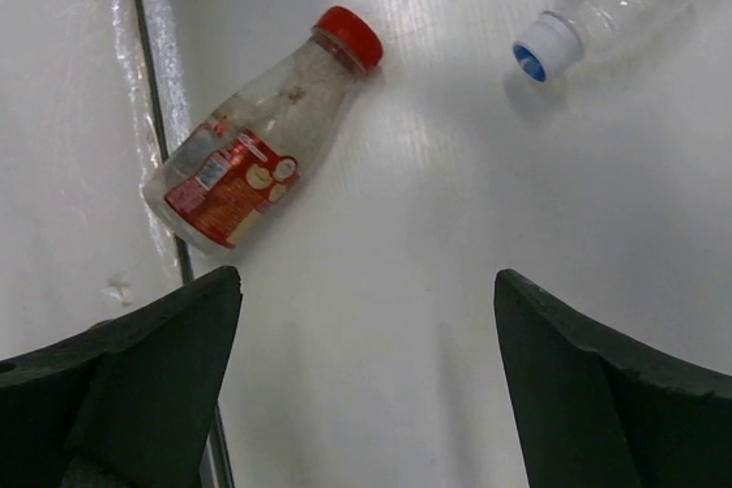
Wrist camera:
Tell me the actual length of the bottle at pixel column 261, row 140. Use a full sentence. Based on the photo, the length of the bottle at pixel column 261, row 140 is estimated at 5.8 inches.
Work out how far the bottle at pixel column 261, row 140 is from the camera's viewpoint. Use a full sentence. The camera is separated from the bottle at pixel column 261, row 140 by 10.2 inches.
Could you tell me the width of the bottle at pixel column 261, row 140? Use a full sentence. From the image, the width of the bottle at pixel column 261, row 140 is estimated at 2.3 inches.
